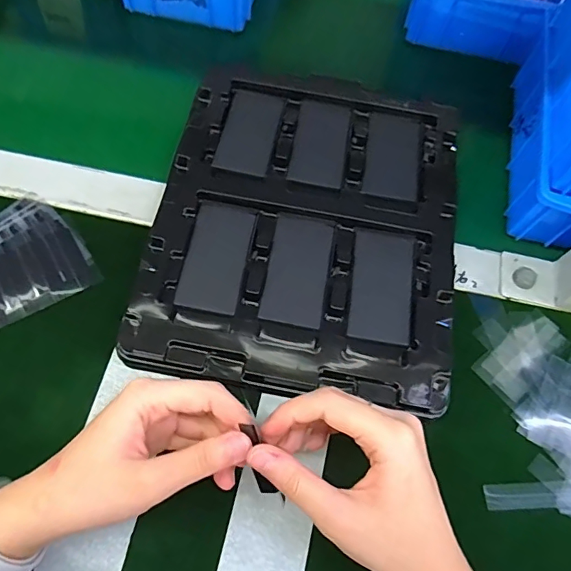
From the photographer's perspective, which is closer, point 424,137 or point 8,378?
point 8,378

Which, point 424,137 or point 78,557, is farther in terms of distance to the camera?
point 424,137

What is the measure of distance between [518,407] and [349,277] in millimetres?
150

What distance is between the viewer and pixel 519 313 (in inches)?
14.91

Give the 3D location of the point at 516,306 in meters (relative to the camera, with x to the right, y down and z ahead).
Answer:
(0.178, 0.017, 0.382)

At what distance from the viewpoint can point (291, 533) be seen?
0.294 m

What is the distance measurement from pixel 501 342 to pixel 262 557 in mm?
227

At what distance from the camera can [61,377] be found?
32.4 cm

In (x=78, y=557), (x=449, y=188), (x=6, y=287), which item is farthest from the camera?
(x=449, y=188)

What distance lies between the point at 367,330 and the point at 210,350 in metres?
0.109

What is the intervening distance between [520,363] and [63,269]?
348 mm

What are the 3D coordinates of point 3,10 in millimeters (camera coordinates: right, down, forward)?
(-327, -318, 565)

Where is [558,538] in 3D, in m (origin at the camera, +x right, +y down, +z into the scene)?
(0.176, 0.164, 0.311)

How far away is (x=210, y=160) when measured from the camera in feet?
1.293

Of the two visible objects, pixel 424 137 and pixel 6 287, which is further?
pixel 424 137

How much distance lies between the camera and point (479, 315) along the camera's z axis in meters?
0.373

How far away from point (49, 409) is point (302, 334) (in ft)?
0.586

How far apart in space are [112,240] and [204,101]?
0.148 metres

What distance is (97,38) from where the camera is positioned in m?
0.566

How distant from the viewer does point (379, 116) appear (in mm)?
429

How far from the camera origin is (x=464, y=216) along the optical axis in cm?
50.6

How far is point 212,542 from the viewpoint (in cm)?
28.8

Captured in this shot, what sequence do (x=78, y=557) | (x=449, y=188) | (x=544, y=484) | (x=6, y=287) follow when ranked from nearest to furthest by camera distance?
(x=78, y=557) < (x=544, y=484) < (x=6, y=287) < (x=449, y=188)
